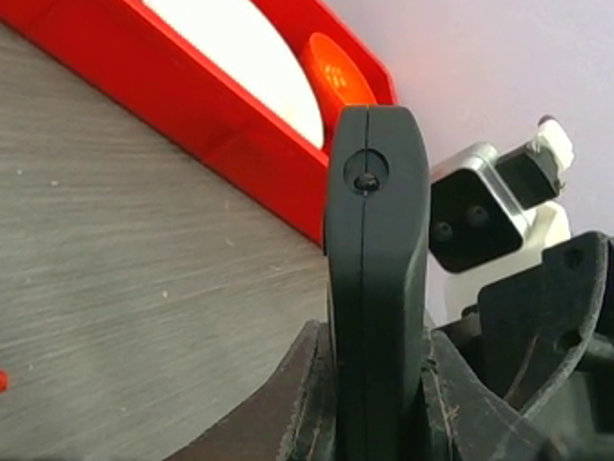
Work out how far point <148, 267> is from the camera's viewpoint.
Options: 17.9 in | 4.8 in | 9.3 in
17.9 in
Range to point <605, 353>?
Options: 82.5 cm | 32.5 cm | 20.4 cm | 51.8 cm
20.4 cm
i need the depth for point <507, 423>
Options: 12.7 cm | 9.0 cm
9.0 cm
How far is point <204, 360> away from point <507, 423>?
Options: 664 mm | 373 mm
373 mm
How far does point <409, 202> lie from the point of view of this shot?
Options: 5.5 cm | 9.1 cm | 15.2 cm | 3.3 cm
9.1 cm
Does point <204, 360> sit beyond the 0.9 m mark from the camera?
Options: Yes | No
No
